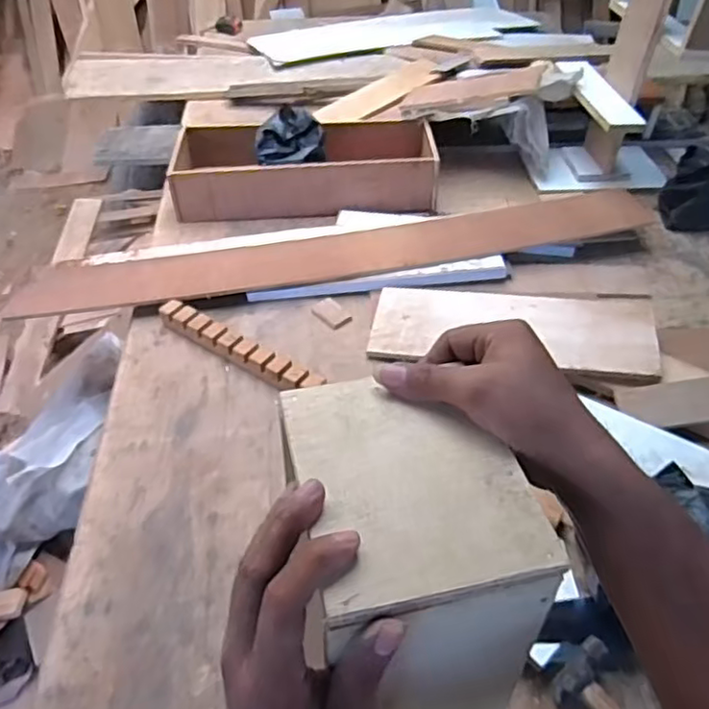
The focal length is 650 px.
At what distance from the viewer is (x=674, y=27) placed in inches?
47.35

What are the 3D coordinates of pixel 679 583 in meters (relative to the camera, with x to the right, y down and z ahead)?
(0.172, 0.121, 0.342)

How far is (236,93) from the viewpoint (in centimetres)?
179.4

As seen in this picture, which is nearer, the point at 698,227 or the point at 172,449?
the point at 172,449

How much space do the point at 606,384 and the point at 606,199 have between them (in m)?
0.474

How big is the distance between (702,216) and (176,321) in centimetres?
105.6

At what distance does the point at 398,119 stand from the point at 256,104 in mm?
508

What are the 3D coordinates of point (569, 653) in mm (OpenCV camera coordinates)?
(234, 326, 704)

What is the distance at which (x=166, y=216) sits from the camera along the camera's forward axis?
1.373m

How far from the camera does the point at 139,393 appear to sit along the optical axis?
1025 mm

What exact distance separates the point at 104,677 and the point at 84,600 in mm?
98

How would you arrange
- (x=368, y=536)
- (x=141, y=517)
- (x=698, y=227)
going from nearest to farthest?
(x=368, y=536) → (x=141, y=517) → (x=698, y=227)

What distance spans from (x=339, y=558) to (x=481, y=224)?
100.4cm

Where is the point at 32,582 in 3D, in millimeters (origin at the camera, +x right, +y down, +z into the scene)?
(-582, 412, 1167)

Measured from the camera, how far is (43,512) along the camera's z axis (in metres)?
1.191

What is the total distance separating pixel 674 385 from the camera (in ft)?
3.184

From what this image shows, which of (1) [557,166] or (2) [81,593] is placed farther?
(1) [557,166]

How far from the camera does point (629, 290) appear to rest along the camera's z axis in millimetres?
1204

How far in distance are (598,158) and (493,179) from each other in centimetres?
23.2

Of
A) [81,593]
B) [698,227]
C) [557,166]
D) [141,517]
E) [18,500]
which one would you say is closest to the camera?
[81,593]

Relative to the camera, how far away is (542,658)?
0.708 m

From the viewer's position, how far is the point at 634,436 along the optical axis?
91.4cm

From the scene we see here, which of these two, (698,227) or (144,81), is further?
(144,81)
